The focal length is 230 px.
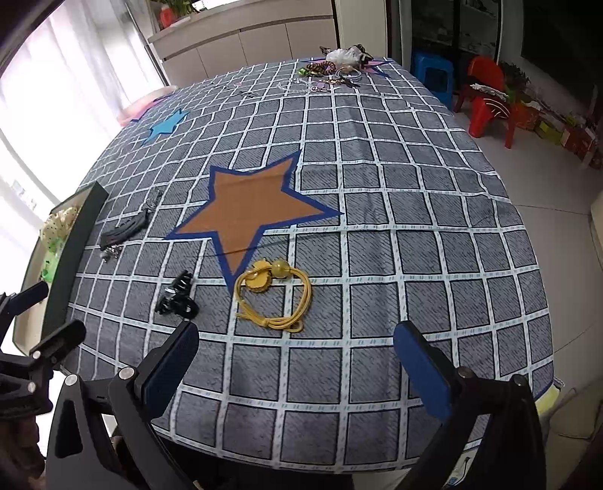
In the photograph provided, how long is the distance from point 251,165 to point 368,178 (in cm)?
12.2

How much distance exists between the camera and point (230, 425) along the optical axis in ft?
0.393

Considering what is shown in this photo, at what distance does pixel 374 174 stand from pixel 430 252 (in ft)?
0.295

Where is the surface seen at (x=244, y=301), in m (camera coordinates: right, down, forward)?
(-0.036, 0.031, 0.160)

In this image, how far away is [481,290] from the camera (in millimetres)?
135

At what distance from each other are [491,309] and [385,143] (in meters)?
0.199

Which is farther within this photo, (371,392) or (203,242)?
(203,242)

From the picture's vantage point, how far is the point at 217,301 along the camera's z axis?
164 mm

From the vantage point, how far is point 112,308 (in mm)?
176

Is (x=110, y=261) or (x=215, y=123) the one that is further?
(x=215, y=123)

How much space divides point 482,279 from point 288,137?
249mm

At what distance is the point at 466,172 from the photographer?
0.185 meters

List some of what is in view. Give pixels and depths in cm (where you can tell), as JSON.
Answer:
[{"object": "yellow tie", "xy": [273, 298]}, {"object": "orange star", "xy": [249, 211], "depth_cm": 20.0}]

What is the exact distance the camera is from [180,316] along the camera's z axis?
0.163m

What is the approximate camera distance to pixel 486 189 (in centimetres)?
17.0

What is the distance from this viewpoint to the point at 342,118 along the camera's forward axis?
0.842ft

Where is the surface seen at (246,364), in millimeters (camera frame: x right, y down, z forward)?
(-32, 71, 141)

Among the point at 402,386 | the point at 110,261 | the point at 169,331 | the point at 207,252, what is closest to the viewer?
the point at 402,386
